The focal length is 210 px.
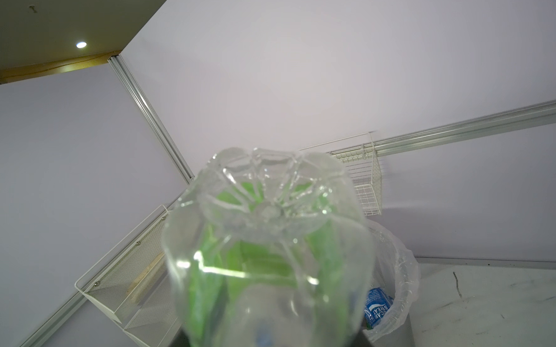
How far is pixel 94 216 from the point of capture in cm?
63.9

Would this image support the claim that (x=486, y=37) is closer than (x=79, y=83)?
Yes

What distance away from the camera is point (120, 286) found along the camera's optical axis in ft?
2.096

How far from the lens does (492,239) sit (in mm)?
609

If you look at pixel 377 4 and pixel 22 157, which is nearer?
pixel 377 4

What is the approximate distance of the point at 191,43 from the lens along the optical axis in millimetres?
606

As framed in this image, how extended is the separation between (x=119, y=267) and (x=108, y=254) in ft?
0.178

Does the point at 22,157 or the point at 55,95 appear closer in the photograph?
the point at 22,157

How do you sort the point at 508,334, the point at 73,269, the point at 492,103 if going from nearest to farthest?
the point at 492,103, the point at 508,334, the point at 73,269

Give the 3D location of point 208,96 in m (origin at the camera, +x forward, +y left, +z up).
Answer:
(0.682, 0.233, 0.240)

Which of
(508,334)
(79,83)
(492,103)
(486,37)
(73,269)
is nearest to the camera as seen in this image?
(486,37)

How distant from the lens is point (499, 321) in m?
0.521

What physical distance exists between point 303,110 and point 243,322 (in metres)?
0.574

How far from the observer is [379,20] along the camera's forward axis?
43.9cm

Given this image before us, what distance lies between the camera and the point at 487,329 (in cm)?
51.8

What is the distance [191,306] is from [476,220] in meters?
0.766

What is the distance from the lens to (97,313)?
61.2 centimetres

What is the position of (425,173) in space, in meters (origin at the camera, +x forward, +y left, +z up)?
(0.575, -0.381, 0.002)

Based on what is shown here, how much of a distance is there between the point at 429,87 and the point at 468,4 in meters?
0.138

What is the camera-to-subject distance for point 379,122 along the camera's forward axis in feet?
1.780

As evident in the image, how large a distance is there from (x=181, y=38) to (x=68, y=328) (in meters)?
0.820

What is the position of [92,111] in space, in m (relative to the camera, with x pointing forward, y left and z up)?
(0.664, 0.616, 0.195)

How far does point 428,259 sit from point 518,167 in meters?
0.334
